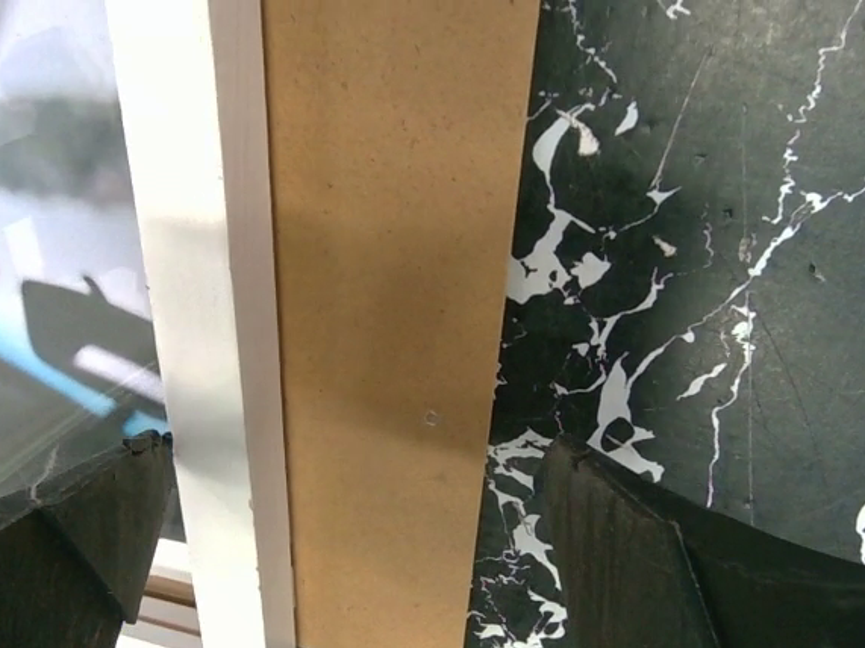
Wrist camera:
The approach-axis offset between the TCP and the brown backing board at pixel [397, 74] is 0.046 m.
In the left-right direction, the brown backing board is displaced from the claw by 0.011 m to the right.
